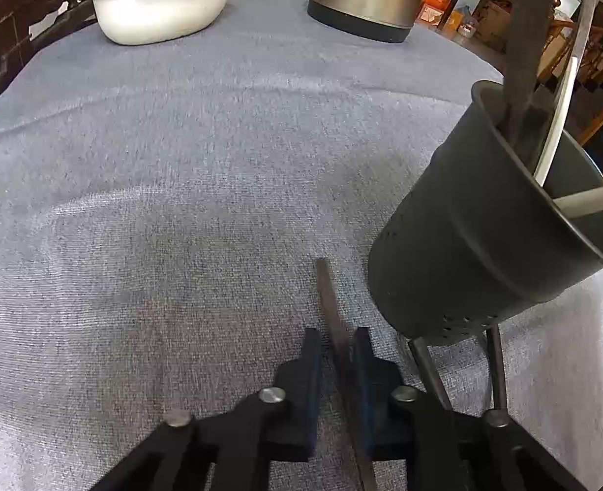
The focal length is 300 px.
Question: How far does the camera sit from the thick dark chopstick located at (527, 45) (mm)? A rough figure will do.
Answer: 53

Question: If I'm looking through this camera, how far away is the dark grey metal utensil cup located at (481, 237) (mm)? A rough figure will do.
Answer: 82

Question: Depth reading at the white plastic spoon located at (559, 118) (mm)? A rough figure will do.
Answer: 79

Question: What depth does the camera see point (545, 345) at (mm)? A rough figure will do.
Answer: 152

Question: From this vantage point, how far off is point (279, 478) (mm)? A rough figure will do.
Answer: 99

